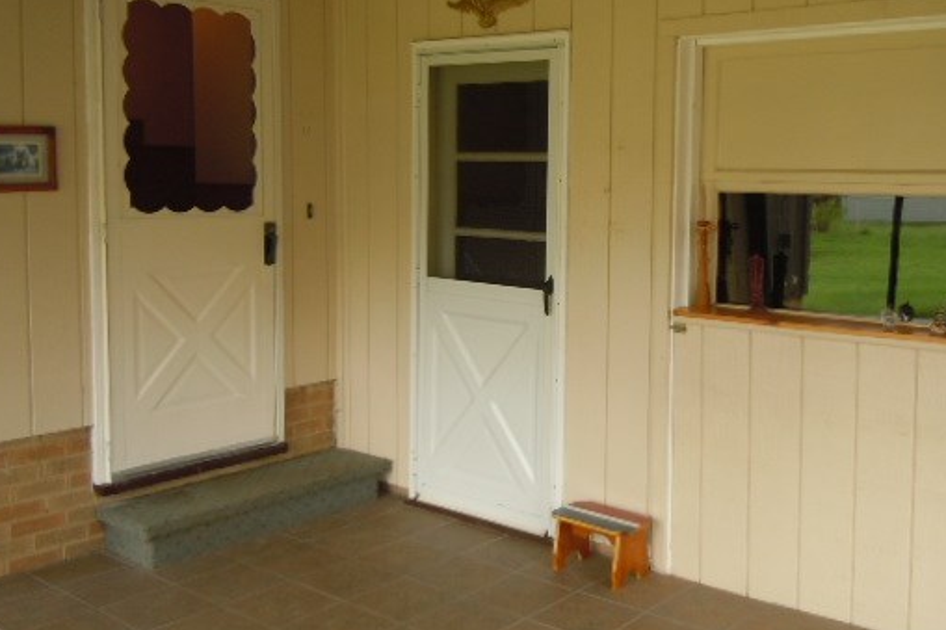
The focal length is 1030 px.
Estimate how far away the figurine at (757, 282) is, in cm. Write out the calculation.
Edge pixels: (758, 253), (759, 311)
Physical size ≈ 22.8 cm
Size in pixels = √((759 - 758)² + (311 - 253)²) = 58 px
Distance = focal length · physical size / size in pixels = 1030 · 22.8 / 58 = 404.9 cm
